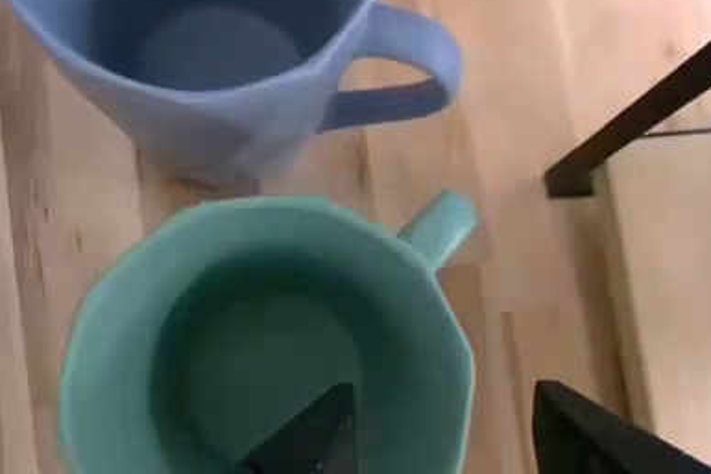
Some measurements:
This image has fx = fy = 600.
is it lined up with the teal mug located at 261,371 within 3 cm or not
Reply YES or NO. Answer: NO.
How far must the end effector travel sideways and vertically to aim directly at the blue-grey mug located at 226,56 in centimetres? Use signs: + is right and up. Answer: (-7, +6)
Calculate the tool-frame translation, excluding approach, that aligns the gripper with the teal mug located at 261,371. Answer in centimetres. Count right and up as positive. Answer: (-6, -4)
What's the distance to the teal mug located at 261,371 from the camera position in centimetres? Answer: 20
